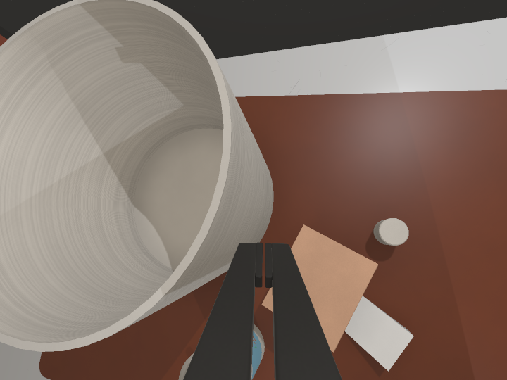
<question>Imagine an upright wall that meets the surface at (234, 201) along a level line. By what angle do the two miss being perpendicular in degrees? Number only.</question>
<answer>88</answer>
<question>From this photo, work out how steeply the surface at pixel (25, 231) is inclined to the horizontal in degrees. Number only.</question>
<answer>87</answer>
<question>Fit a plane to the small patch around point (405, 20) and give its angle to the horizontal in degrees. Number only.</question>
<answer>90</answer>
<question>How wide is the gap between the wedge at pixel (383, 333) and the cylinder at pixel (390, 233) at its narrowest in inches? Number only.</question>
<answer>2.3</answer>
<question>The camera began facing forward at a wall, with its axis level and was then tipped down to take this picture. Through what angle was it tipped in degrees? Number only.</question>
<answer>73</answer>
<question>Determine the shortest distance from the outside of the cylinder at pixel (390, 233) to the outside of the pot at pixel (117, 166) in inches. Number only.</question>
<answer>4.3</answer>
